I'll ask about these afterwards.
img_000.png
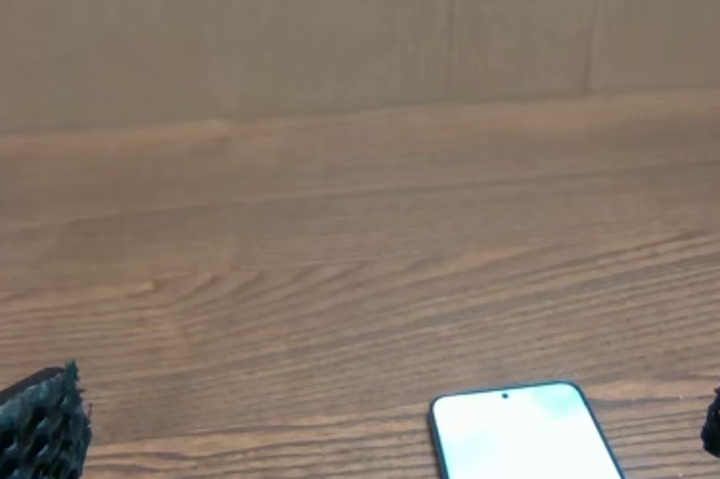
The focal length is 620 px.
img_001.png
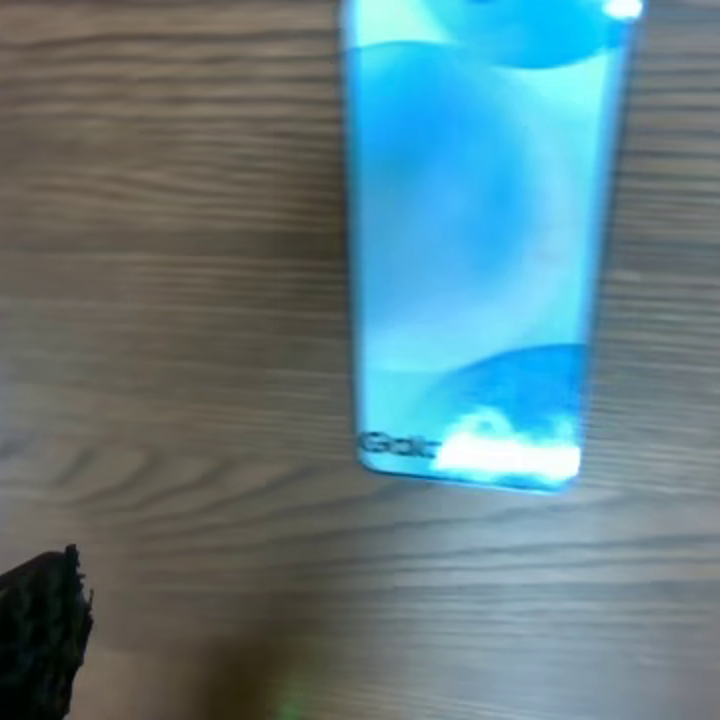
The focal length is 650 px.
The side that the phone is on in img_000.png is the right.
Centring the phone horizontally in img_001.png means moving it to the left.
